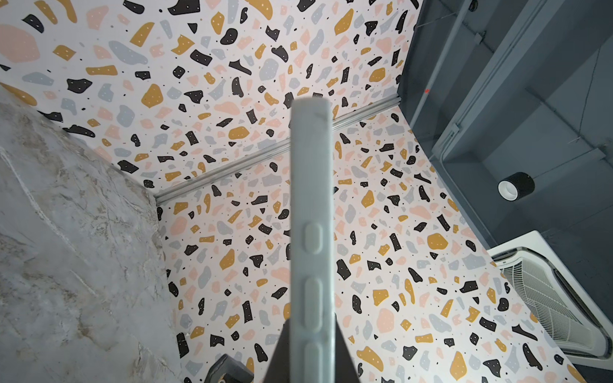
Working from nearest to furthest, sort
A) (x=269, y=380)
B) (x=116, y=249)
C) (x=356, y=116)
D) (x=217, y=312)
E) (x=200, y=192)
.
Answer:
(x=269, y=380) < (x=116, y=249) < (x=217, y=312) < (x=200, y=192) < (x=356, y=116)

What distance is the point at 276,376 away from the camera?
66 mm

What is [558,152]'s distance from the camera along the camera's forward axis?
2234 mm

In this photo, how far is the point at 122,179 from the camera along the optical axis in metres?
0.662

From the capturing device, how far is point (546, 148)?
7.607 feet

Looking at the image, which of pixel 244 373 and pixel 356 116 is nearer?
pixel 244 373

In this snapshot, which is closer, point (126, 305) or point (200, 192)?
point (126, 305)

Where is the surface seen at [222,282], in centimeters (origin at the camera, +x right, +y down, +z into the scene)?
(-25.5, 25.8, 75.8)

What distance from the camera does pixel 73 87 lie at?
498mm

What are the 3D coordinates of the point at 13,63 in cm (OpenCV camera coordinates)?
(-50.4, -20.8, 43.1)

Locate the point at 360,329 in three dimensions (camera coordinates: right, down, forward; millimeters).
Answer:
(152, 365, 704)

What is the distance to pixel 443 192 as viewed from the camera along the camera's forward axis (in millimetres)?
868

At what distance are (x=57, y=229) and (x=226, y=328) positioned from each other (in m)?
0.456

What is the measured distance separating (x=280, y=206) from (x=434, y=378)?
61.8 centimetres

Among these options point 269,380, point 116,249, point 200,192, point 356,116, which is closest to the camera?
point 269,380

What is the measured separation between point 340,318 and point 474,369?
36.6 centimetres

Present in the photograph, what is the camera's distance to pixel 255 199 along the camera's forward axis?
855mm

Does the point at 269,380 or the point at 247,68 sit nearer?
the point at 269,380

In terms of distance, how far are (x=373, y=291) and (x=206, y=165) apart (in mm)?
649

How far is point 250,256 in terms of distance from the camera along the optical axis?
2.576 feet

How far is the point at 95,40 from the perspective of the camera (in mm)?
454

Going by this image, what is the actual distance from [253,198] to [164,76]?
1.386 ft

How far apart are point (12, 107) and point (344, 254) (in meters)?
0.789
